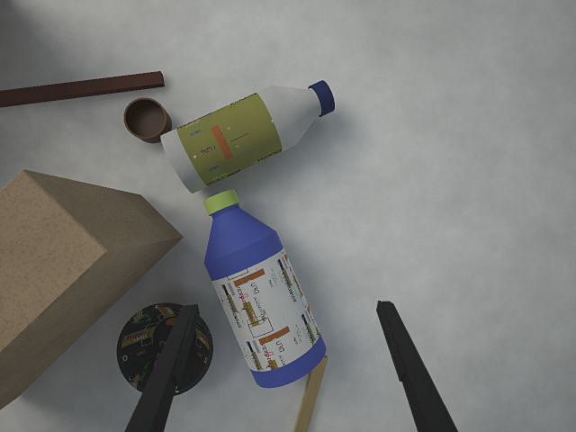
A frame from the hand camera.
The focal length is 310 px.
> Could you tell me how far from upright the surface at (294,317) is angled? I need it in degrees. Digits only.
54
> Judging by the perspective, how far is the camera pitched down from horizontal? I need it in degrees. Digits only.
85
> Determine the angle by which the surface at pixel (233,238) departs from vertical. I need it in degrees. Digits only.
56
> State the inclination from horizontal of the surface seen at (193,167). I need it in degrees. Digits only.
31
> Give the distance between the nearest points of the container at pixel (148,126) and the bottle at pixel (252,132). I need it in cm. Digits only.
1.0
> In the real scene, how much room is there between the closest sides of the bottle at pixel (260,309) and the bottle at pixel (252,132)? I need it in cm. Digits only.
1.3
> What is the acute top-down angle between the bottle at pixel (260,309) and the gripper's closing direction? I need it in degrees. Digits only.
68
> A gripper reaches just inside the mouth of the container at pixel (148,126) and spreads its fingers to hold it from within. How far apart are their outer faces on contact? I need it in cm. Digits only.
3.5
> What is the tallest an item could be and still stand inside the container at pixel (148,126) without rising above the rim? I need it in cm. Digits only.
1.4
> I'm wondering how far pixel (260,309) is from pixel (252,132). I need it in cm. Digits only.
14.5
